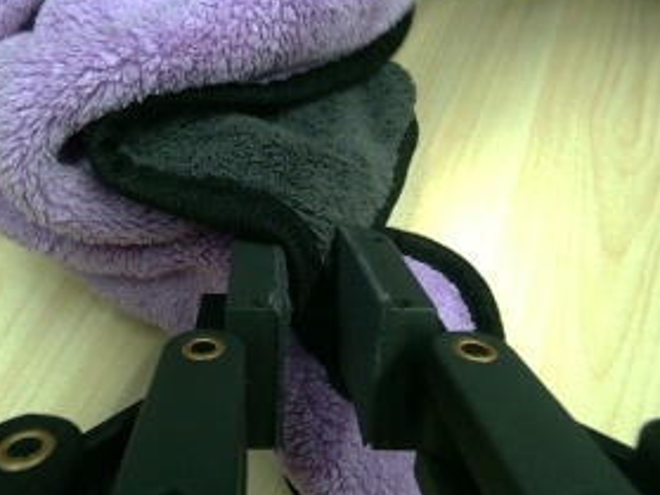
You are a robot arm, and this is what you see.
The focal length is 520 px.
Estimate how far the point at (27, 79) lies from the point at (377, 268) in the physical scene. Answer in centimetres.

7 cm

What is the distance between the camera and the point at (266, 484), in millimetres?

129 mm

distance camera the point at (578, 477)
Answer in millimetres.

53 mm

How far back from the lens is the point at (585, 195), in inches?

7 in

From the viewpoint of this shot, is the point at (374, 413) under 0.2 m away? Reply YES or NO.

YES

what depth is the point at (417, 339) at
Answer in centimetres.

8 cm

